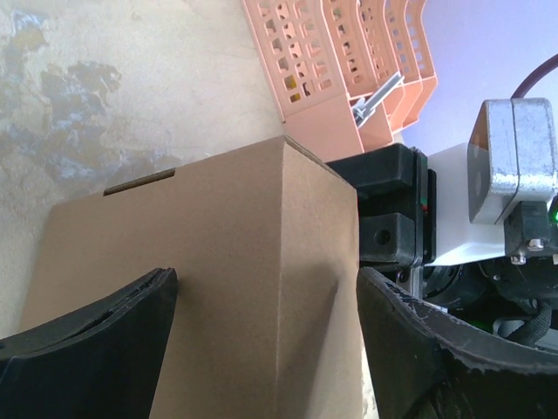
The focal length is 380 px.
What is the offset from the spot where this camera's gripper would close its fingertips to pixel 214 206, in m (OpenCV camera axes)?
(-0.021, -0.028, 0.001)

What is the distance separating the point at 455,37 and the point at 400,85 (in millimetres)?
214

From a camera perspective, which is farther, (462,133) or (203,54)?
(462,133)

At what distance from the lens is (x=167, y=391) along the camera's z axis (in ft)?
0.438

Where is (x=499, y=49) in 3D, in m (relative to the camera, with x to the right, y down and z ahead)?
(0.346, -0.251, 0.579)

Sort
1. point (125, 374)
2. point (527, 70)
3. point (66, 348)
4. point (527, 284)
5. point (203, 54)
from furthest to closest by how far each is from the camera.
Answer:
point (527, 70) > point (203, 54) > point (527, 284) > point (125, 374) > point (66, 348)

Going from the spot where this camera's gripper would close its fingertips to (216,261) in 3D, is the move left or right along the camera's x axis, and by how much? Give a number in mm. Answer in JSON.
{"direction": "left", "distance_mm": 18}

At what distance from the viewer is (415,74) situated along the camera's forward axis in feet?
1.827

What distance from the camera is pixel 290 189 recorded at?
0.135m

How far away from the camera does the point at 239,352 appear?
0.404ft

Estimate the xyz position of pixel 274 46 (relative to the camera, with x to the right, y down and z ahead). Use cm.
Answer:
(-0.5, -17.8, 41.2)

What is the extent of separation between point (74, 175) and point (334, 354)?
213mm

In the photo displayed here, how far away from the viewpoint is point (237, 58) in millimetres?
396

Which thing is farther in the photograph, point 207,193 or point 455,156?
point 455,156

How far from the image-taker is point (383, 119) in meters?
0.444

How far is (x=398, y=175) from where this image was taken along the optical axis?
0.177 metres

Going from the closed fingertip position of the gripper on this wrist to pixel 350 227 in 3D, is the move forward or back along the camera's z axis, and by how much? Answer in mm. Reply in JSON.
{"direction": "forward", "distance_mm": 19}

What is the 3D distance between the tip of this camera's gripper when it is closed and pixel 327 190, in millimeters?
43

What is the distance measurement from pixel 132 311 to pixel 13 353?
0.038 m

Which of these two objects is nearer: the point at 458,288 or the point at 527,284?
the point at 527,284

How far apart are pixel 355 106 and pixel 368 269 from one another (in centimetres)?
30.0

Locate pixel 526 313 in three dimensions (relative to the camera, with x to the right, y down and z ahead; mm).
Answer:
(157, 66, 232)

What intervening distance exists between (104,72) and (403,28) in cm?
44.3

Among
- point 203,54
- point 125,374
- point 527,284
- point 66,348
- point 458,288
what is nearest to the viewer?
point 66,348

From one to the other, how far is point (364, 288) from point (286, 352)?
0.036 metres

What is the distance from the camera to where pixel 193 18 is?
359 millimetres

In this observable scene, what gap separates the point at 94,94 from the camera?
0.905 ft
